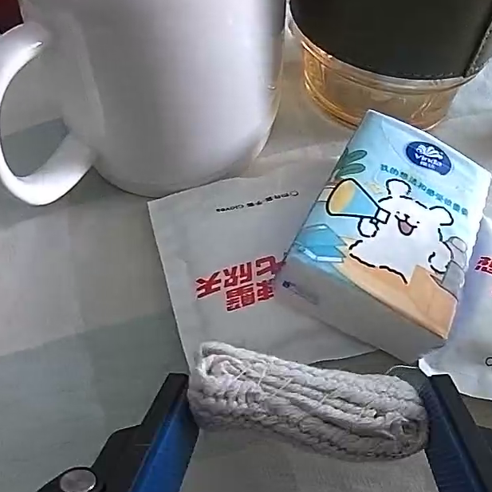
Input: Suppose a tracker confused the two and placed the tissue pack at the white mug's location. In the image, is its error toward the left or right?
Output: left
Input: If the camera pans right, does the tissue pack leave the frame later or earlier than whatever is at the centre right now?
Output: later
